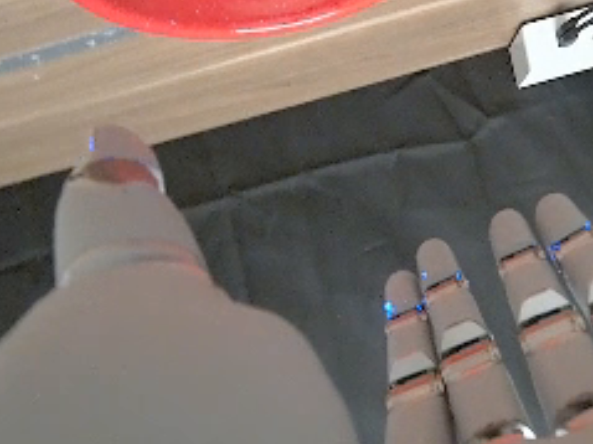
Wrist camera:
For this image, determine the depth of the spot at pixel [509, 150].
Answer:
59.7 centimeters
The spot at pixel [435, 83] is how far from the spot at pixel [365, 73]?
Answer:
9.3 centimeters
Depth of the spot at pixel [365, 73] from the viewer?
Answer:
57.4 centimeters
